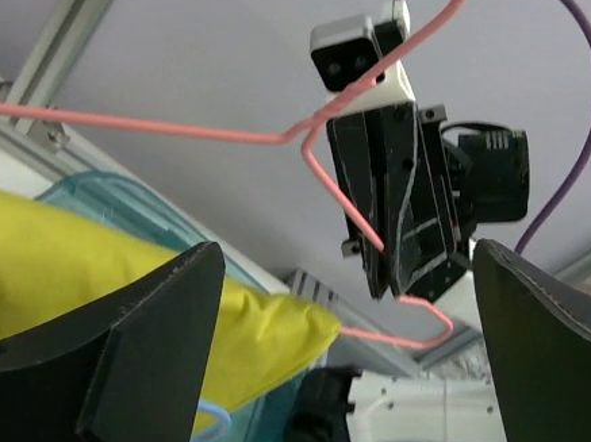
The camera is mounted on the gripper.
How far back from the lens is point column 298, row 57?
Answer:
69.5 cm
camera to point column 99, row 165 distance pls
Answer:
72.3 cm
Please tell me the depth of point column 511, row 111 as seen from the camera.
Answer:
68.3 cm
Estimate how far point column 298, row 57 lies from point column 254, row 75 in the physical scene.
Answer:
6.7 cm
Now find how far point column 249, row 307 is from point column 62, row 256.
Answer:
10.1 cm
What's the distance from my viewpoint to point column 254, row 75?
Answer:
72.2 cm
